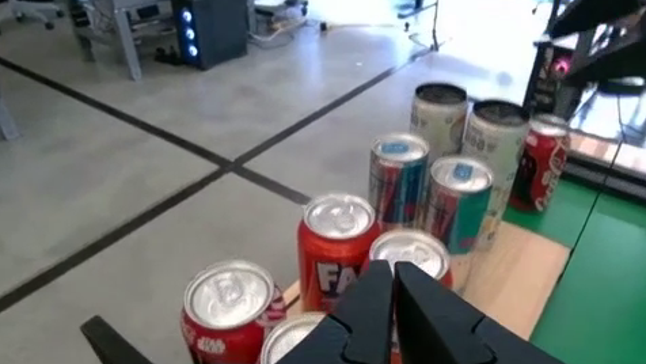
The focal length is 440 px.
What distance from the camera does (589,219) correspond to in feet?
1.965

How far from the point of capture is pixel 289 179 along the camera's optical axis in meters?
1.981

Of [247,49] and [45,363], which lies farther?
[247,49]

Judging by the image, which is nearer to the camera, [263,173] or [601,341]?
[601,341]

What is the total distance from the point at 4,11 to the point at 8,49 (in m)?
0.323

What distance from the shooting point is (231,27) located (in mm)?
3128

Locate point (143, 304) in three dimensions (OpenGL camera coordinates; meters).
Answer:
(-0.571, -0.393, -1.415)

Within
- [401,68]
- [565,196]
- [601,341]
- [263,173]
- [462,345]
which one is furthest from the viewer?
[401,68]

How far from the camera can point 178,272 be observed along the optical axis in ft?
5.022

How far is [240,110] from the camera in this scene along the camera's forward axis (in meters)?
2.571

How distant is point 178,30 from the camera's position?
299.2 cm

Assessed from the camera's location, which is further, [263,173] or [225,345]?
[263,173]

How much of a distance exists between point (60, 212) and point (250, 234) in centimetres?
79.5

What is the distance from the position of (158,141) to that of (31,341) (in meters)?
1.187

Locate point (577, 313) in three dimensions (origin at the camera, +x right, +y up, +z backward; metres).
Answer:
(0.285, -0.146, -0.464)

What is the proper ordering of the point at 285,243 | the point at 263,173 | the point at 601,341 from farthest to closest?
the point at 263,173
the point at 285,243
the point at 601,341

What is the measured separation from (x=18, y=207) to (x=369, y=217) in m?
1.982

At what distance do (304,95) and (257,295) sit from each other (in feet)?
8.381

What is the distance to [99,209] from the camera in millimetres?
1824

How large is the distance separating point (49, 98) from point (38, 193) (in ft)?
3.501

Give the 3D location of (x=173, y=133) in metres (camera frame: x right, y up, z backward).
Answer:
(-0.778, 0.249, -2.359)

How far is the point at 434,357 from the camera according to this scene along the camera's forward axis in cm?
6.8

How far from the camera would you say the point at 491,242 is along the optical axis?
1.554 feet
